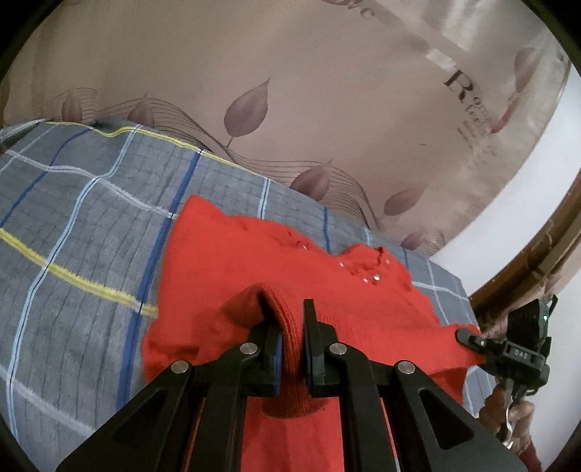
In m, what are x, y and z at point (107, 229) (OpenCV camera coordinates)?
(-0.170, -0.015, 0.155)

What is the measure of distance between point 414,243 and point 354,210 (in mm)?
196

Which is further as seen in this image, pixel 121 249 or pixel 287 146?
pixel 287 146

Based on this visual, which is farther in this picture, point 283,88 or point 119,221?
point 283,88

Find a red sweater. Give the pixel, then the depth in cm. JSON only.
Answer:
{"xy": [232, 276], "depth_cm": 17.3}

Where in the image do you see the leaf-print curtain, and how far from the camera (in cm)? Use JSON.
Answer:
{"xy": [291, 91], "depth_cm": 23.9}

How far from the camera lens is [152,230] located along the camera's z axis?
0.19m

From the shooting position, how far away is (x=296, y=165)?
0.32 meters

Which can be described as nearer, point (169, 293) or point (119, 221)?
point (169, 293)

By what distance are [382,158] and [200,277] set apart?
29.0 centimetres

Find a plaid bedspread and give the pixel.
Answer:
(80, 254)

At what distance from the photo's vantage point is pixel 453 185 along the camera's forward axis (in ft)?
1.07

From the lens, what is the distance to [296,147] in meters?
0.30

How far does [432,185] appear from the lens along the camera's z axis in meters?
0.32

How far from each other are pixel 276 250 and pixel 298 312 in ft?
0.42

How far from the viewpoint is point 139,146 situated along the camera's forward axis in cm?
22.0

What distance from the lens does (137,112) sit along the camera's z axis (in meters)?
0.22

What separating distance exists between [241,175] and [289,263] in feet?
0.49

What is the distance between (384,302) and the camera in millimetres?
271

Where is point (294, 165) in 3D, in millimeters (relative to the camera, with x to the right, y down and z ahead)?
(5, -120, 324)
